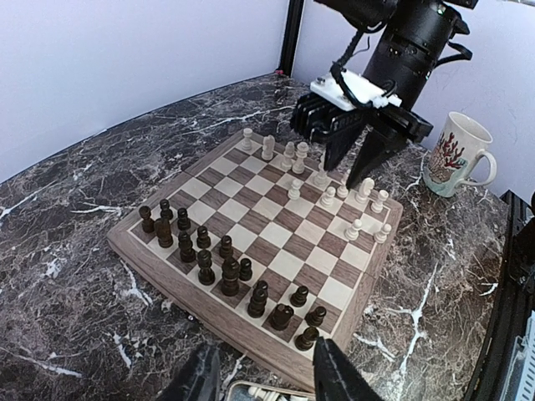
The left/right gap between the gripper fingers and the white pawn at [378, 204] measures 15.5 cm right.
The distance from the camera to the white pawn at [378, 204] is 36.5 cm.
